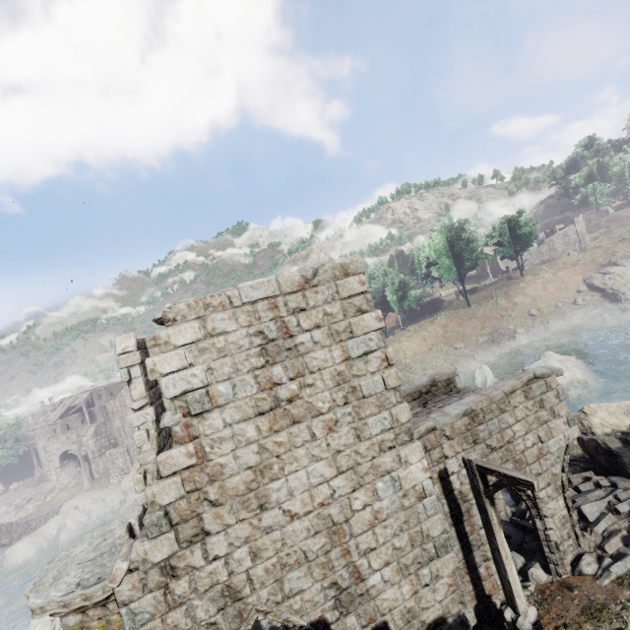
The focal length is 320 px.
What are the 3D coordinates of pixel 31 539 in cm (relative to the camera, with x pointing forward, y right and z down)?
(3097, -2782, 2211)

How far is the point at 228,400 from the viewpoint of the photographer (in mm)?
5797

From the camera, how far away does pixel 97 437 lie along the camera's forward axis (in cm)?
4156

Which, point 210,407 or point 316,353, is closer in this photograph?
point 210,407

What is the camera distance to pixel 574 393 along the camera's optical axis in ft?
73.5

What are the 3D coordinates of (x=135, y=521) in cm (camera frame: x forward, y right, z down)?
(606, -346, 397)

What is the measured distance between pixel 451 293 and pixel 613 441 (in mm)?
63159

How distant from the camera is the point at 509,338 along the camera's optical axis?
36.5 meters

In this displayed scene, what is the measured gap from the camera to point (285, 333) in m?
6.22

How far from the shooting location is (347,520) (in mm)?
6219

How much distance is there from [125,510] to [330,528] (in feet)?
115

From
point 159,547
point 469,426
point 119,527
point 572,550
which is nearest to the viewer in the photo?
point 159,547

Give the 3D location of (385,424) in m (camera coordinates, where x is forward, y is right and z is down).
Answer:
(6.61, 1.48, 2.30)

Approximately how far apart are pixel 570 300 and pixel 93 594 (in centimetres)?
4897

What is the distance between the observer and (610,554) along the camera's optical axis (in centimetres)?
883

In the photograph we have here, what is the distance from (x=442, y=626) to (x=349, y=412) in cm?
489

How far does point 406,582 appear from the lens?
254 inches

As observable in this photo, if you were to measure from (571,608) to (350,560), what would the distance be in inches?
256

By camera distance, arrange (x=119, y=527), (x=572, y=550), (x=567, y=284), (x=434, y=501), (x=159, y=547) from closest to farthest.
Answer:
(x=159, y=547)
(x=119, y=527)
(x=434, y=501)
(x=572, y=550)
(x=567, y=284)

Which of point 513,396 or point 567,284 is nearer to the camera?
point 513,396

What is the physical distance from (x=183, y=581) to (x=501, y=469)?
20.6 feet

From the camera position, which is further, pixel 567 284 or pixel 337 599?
pixel 567 284

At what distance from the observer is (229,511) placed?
5621 mm
